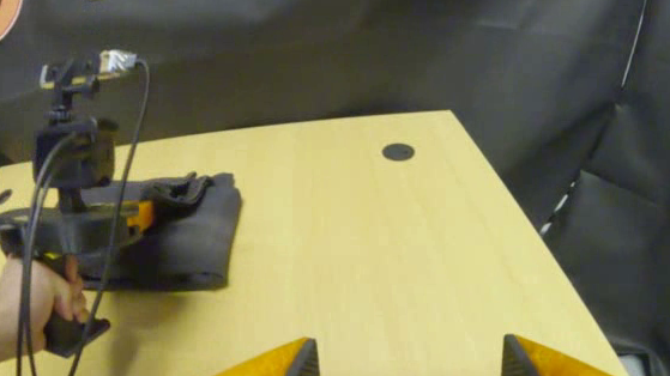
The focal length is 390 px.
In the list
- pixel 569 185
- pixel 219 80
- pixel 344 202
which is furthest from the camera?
pixel 569 185

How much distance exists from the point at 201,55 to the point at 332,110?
11.23 inches

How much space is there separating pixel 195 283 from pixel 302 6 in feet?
1.684

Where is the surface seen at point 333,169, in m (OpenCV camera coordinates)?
(-0.002, -0.034, 0.628)

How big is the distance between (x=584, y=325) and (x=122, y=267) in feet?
1.853

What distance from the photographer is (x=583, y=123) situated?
0.726 meters

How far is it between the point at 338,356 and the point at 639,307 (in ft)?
2.904

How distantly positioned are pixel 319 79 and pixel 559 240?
2.673 feet

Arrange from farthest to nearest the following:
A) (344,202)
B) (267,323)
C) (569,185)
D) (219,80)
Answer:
(569,185) → (219,80) → (344,202) → (267,323)

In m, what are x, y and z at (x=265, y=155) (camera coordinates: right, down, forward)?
(-0.126, -0.066, 0.681)

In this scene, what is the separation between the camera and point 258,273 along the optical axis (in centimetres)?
46.2

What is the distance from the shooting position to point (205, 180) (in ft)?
1.895

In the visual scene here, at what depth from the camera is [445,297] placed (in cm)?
40.0

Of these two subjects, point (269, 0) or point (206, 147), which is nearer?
point (269, 0)

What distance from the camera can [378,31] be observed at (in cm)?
63.2

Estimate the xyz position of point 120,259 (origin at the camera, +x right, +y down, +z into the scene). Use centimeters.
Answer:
(-29.2, 10.5, 45.2)

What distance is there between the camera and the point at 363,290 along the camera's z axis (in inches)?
16.78

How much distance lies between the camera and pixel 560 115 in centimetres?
72.6

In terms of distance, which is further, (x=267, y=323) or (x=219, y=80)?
(x=219, y=80)

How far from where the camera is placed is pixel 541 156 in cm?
80.6

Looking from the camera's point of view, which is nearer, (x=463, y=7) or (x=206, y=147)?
(x=463, y=7)

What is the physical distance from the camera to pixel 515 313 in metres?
0.364

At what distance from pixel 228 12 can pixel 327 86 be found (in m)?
0.249
